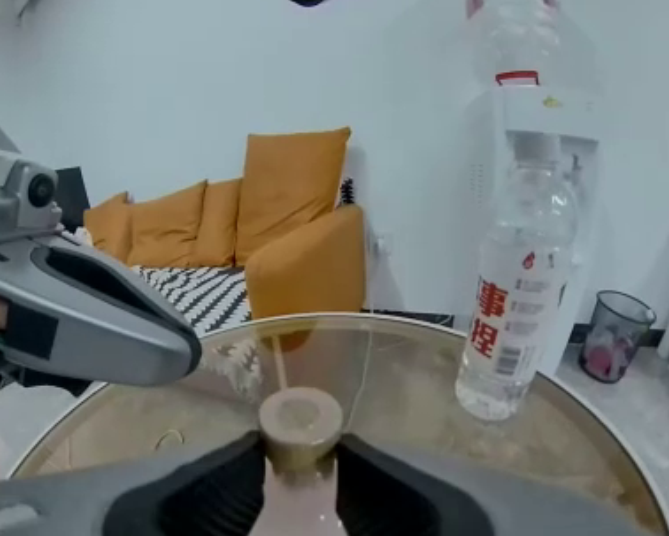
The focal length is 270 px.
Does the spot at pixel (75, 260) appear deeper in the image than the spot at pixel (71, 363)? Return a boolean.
True

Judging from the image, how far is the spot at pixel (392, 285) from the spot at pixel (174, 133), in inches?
Roughly 48.8 in

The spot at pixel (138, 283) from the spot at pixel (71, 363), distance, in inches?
Roughly 2.4 in

